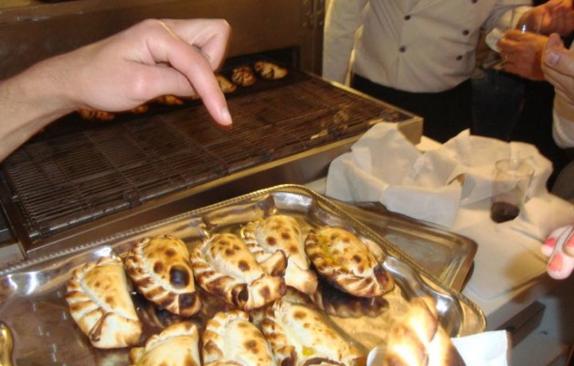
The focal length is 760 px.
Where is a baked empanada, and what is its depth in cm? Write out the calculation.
Position in the image: (236, 272)
Edge pixels: (192, 250), (281, 295)
Span in the image = √((281 - 192)² + (295 - 250)²) = 100 px
Real span ≈ 11.0 cm
Distance = focal length · real span / span in the image = 760 · 11.0 / 100 = 83.6 cm
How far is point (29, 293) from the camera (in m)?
0.824
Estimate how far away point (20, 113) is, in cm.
92.3
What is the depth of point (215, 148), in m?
1.118
